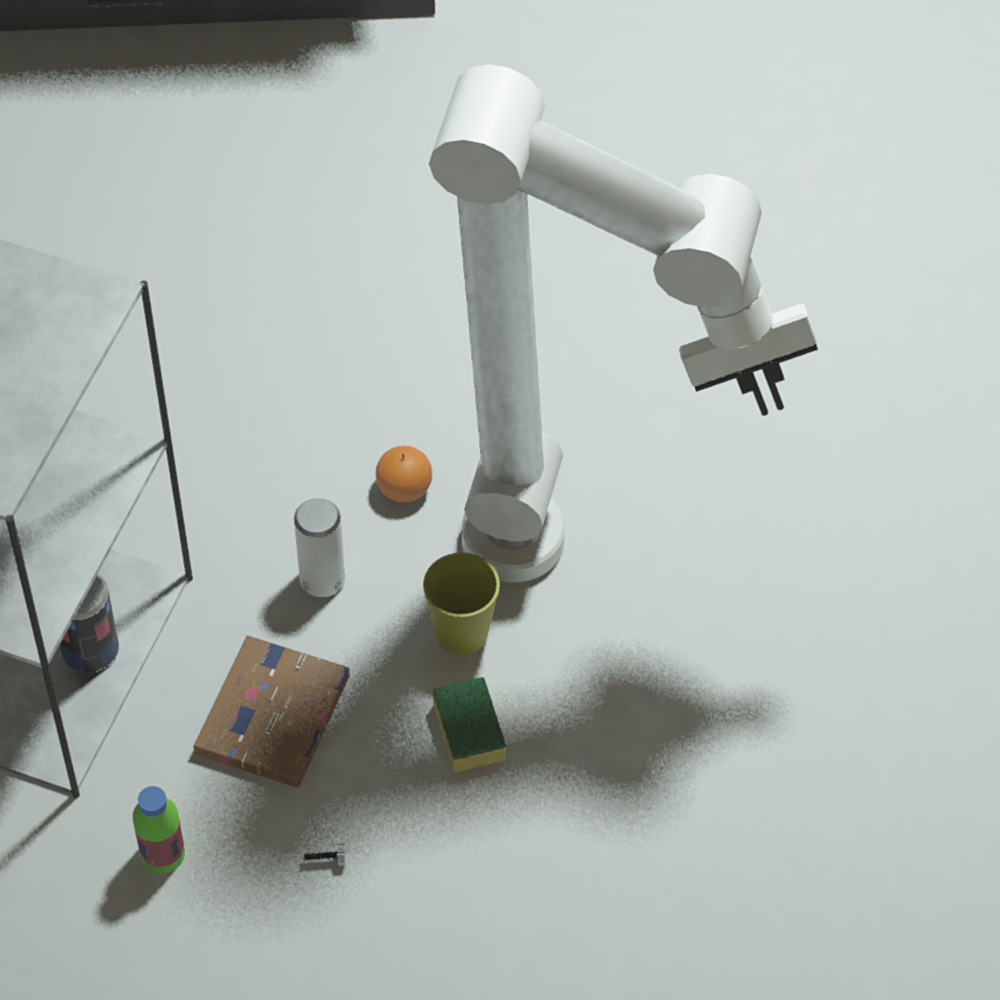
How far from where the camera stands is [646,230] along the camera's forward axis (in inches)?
114.10

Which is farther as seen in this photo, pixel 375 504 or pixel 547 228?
pixel 547 228

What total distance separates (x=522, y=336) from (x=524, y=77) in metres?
0.33

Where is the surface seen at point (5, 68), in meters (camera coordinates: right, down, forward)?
(-0.651, -0.568, 3.838)

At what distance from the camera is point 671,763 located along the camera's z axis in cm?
325.3

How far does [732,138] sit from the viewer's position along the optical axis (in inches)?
148.60

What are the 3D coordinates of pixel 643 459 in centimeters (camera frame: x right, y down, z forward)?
(17.2, -4.8, 348.7)

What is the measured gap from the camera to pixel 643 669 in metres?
3.32

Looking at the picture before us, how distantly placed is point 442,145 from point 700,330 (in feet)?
2.85

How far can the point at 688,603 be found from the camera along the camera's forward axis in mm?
3373

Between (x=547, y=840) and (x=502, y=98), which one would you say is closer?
(x=502, y=98)

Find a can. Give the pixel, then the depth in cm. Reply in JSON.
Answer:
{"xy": [92, 632], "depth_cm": 323.7}

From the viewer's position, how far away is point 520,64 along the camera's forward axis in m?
3.85

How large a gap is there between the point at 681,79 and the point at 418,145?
1.189 ft

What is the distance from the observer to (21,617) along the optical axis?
9.943 ft

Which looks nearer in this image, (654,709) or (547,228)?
(654,709)

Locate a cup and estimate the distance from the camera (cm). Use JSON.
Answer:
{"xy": [461, 600], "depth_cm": 334.7}

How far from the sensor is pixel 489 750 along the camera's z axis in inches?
126.95

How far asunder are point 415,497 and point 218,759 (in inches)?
15.88
